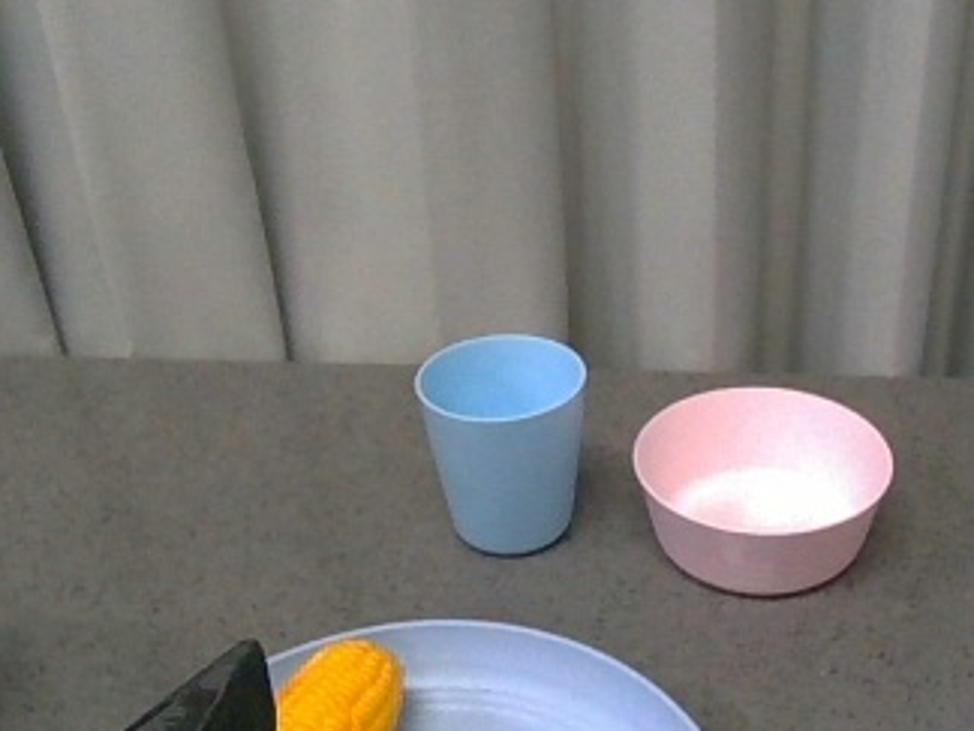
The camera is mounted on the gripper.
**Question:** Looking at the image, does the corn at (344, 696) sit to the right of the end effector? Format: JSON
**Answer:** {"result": false}

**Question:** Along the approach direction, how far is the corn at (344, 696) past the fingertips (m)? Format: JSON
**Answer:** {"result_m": 0.24}

